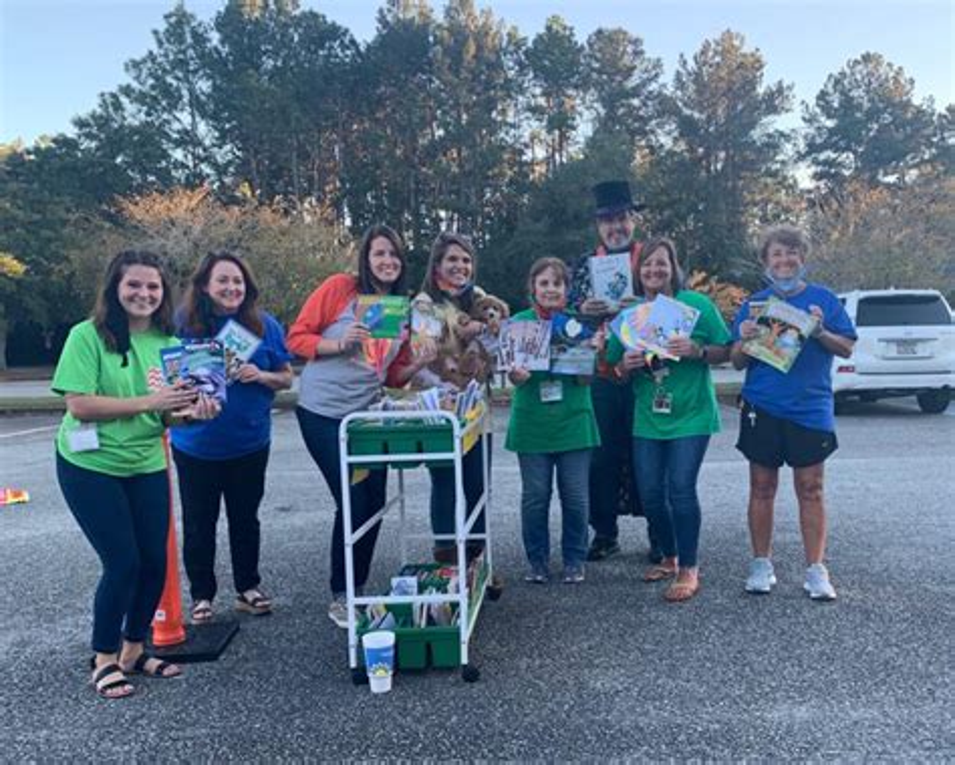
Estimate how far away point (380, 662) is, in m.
3.402
